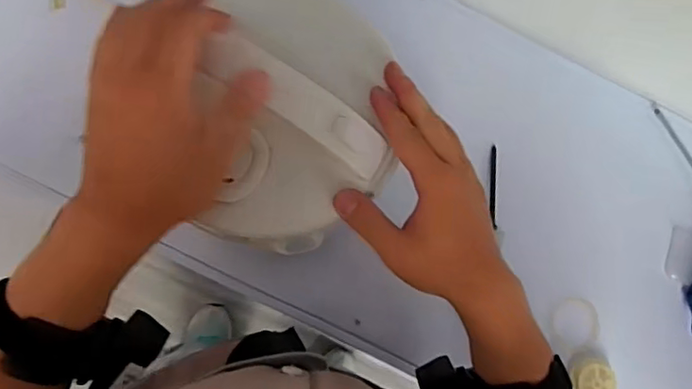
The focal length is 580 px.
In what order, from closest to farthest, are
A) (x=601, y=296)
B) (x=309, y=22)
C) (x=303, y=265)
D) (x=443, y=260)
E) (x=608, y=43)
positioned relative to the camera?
(x=443, y=260) → (x=309, y=22) → (x=303, y=265) → (x=601, y=296) → (x=608, y=43)

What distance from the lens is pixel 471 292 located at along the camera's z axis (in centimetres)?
39.6

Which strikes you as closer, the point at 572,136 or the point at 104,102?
the point at 104,102

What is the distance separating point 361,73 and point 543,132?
0.358 metres

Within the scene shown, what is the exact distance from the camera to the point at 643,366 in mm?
635

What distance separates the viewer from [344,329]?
0.598 metres

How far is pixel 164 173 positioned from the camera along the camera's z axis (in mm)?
353

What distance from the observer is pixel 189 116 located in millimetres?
354

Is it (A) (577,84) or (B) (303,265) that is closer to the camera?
(B) (303,265)

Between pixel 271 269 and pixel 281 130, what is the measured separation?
225 mm

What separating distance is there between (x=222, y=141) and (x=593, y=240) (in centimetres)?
48.8

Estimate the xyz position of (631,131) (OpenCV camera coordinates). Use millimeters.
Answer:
(333, -73, 675)

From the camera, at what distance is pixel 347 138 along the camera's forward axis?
405mm

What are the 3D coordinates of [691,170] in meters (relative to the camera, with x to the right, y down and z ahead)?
(0.400, -0.028, 0.666)

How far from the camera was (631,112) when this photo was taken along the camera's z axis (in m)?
0.680

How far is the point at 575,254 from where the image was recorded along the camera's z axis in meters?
0.680

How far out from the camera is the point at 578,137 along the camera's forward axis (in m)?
0.693

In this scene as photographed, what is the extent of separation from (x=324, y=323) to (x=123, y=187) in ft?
1.019

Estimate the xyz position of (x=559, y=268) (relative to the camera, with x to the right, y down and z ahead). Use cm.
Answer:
(25.5, 9.0, 68.6)

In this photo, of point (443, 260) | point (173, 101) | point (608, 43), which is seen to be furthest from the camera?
point (608, 43)

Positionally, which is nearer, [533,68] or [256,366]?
[256,366]

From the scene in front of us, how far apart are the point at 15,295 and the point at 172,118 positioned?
137mm

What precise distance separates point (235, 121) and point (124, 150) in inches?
2.60
